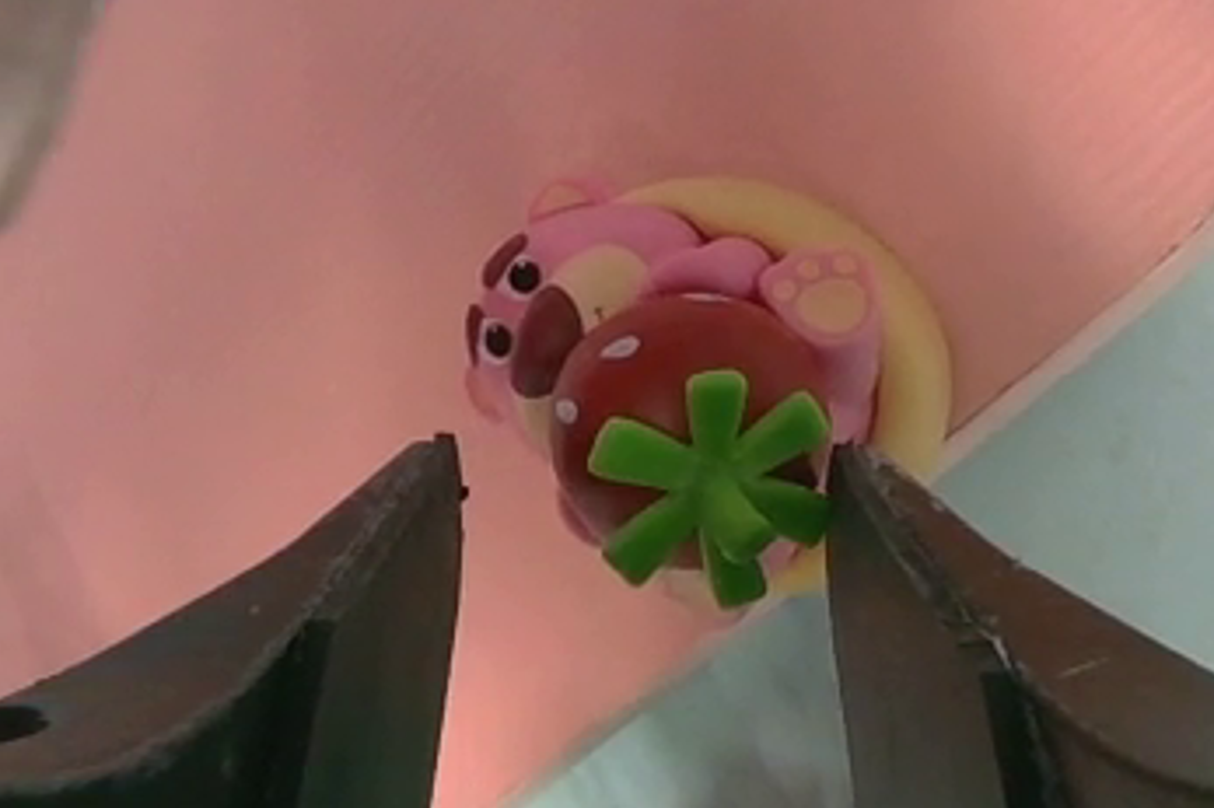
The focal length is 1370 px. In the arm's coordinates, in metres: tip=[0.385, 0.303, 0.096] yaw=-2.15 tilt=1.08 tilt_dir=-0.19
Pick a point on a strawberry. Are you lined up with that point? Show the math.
Strawberry: at (687, 397)
Where the gripper would land if lowered straight down: (641, 483)
Gap right in the picture ≈ 0.005 m
Gap up in the picture ≈ 0.009 m
Picture right, in the arm's axes = (cos(yaw), sin(yaw)) = (cos(-2.15), sin(-2.15)) = (-0.547, -0.837)
Picture up, in the arm's axes = (-sin(yaw), cos(yaw)) = (0.837, -0.547)
Move = gap right × picture right + gap up × picture up = 0.005 × (-0.547, -0.837) + 0.009 × (0.837, -0.547) = (0.005, -0.009) m
New position = tip + move = (0.385, 0.303) + (0.005, -0.009) = (0.390, 0.294) m
Length of the move = √(0.005² + (-0.009)²) = 0.010 m
Lined up (within 0.02 m)? 0.010 < 0.02, so yes
